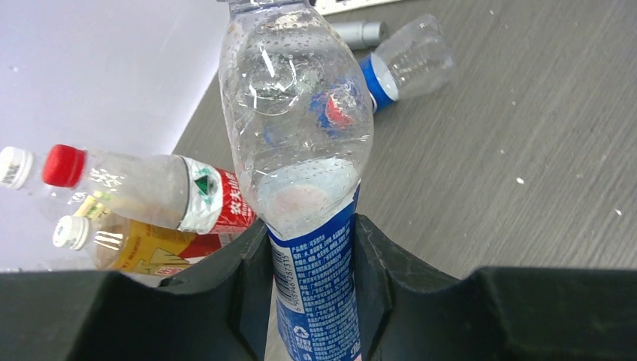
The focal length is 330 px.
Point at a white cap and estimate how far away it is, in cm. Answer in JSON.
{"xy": [16, 158], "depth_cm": 31.0}
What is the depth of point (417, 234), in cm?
29.5
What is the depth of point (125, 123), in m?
0.544
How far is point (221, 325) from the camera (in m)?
0.065
